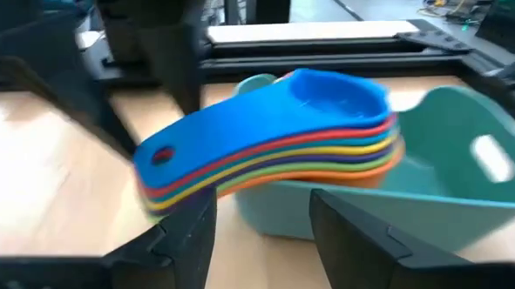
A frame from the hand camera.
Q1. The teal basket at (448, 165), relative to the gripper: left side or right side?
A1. Right.

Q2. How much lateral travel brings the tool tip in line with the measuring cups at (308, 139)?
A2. Right by 1.9 cm.

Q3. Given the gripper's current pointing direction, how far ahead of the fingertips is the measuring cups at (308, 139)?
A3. 1.7 cm.

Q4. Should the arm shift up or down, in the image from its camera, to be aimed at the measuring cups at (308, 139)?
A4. Up.

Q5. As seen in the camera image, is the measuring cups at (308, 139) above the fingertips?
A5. Yes.

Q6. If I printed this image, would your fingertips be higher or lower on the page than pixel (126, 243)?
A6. Higher.

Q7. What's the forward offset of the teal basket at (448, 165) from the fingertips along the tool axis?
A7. 7.4 cm.

